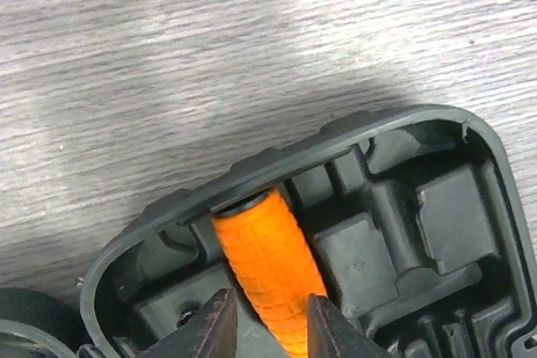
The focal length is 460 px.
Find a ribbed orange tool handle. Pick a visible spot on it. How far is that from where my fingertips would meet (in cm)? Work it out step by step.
Where the fingertips would meet: at (269, 300), depth ≈ 14.9 cm
Ribbed orange tool handle: at (265, 243), depth ≈ 14.4 cm
Forward = object depth - fingertip depth = 14.4 - 14.9 = -0.5 cm
Right of the fingertips ≈ -0.1 cm
Down from the fingertips ≈ -1.8 cm
Straight-line distance = sqrt(forward^2 + right^2 + down^2) = sqrt((-0.5)^2 + (-0.1)^2 + (-1.8)^2) = 1.9 cm
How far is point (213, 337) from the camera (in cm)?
10.1
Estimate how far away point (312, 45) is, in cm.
14.8
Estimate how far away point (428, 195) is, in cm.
15.1
